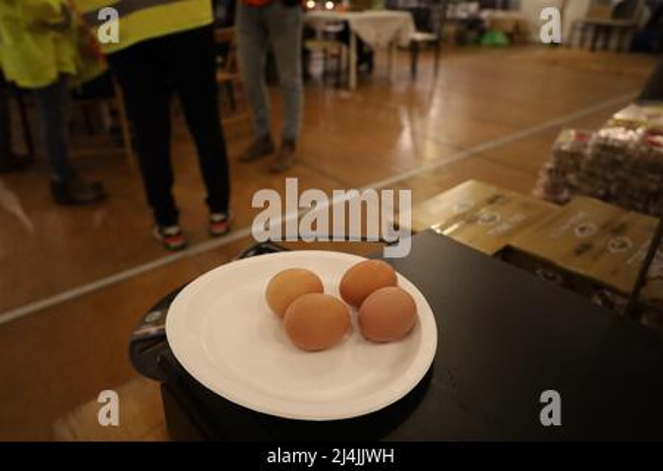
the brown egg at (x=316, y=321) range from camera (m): 0.65
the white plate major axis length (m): 0.25
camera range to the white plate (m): 0.65
